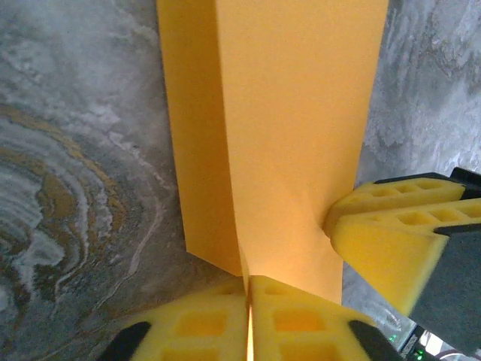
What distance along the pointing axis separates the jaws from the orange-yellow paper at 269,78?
2.0 cm

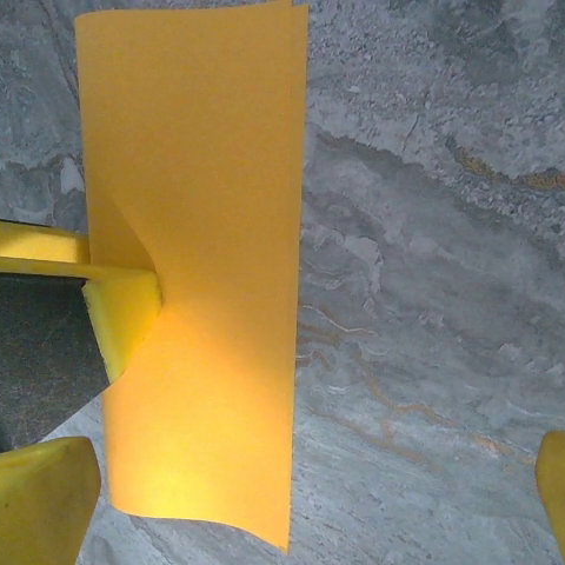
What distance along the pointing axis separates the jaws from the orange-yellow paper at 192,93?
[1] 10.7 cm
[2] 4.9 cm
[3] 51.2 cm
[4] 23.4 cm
1

